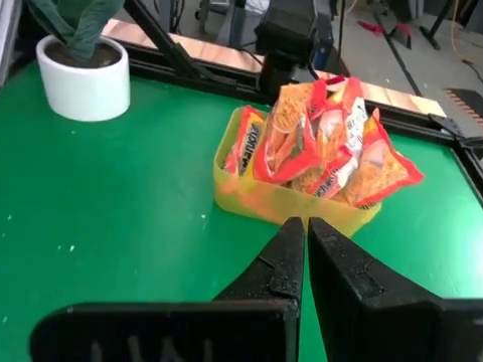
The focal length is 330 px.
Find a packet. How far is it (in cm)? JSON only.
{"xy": [286, 150], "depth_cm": 30.1}
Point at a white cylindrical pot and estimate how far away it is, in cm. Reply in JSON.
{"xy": [87, 92], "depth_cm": 38.8}
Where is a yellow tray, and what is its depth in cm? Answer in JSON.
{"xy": [255, 199], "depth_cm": 35.2}
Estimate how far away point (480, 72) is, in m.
3.56
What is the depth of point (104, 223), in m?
0.32
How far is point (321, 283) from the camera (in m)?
0.08
